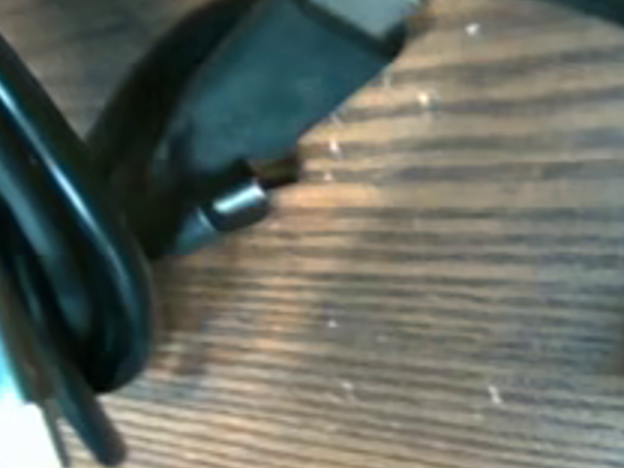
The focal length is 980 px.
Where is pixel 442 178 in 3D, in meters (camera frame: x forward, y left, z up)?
(0.102, -0.013, 0.006)

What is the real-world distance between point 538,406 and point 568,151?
34 mm

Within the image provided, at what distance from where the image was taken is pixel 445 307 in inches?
4.39

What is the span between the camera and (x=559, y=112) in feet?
0.297

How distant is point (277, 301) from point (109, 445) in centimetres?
2.8

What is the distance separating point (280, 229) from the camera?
12.0 cm

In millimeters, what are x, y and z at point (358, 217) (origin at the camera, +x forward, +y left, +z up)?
(112, -5, 2)

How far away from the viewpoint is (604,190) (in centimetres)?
9.2

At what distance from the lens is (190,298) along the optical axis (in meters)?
0.138

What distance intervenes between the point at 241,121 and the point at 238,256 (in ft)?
0.091

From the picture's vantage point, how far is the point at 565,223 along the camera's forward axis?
0.317 feet

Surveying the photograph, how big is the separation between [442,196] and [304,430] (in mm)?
52

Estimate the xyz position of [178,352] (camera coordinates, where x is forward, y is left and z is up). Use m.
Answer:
(0.148, 0.020, -0.018)

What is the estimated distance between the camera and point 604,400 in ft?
0.348

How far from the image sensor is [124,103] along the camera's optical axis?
0.119 metres

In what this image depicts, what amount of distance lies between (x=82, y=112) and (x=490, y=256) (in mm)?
58

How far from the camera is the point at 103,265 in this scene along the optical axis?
4.13 inches
